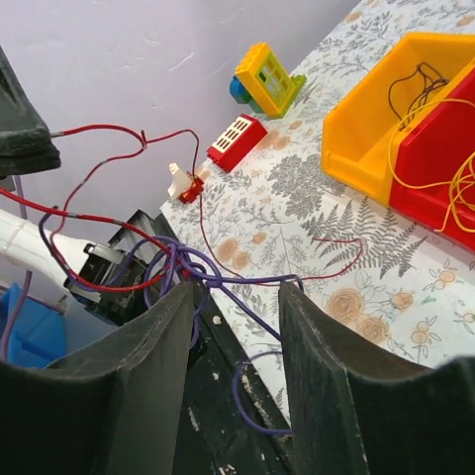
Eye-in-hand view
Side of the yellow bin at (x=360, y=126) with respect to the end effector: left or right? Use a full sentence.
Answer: Compared with the jaws, the yellow bin at (x=360, y=126) is off to the right.
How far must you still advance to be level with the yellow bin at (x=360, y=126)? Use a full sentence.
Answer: Only counting the approach direction, the yellow bin at (x=360, y=126) is forward of the fingertip plane by 32.8 cm.
